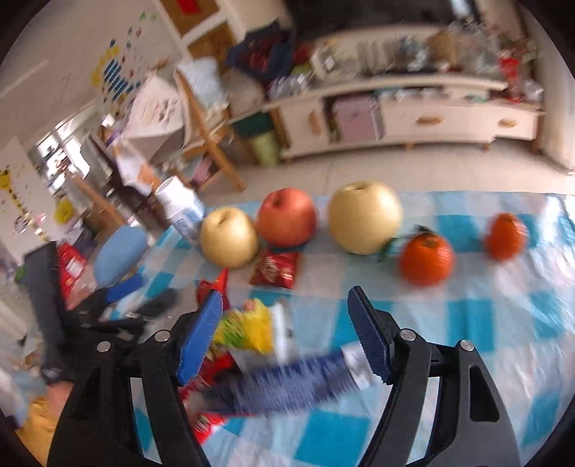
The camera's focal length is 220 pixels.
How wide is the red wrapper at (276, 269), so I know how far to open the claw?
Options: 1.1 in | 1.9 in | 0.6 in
1.9 in
